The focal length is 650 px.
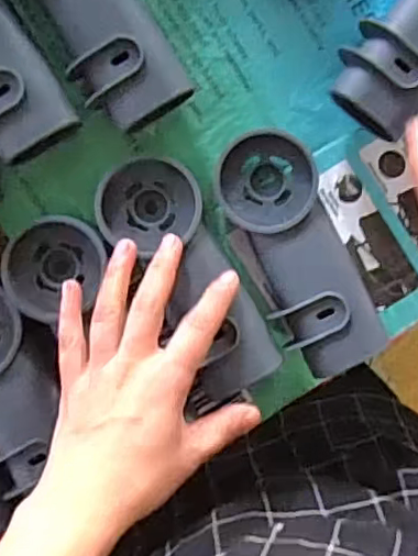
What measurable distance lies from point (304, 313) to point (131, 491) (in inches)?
5.91

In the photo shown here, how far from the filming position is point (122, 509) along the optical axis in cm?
34.9

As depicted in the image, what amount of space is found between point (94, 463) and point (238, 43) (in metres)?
0.27

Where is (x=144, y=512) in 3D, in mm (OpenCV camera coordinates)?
(-33, 121, 357)

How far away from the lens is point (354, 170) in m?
0.44

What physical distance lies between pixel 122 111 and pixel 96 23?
5.5 centimetres

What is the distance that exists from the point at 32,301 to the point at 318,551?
0.23 metres

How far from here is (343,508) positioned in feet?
1.46

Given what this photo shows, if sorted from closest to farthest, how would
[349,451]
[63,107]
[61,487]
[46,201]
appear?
[61,487]
[63,107]
[46,201]
[349,451]

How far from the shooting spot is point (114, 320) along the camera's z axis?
38.7cm

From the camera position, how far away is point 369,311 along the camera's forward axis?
41.5 centimetres

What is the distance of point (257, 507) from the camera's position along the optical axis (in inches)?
17.95

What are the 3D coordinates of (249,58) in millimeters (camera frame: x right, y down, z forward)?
(27, -147, 420)

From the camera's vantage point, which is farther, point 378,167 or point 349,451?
point 349,451

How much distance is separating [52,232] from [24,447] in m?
0.14

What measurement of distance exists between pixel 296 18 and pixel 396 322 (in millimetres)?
223

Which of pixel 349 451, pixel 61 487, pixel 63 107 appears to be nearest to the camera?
pixel 61 487

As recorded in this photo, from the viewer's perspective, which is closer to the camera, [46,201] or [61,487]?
[61,487]

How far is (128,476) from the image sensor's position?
353mm

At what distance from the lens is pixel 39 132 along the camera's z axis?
0.40 m

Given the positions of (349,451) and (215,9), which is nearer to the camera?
(215,9)

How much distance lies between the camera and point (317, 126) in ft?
1.41

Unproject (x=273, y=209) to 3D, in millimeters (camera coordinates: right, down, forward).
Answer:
(42, -45, 417)
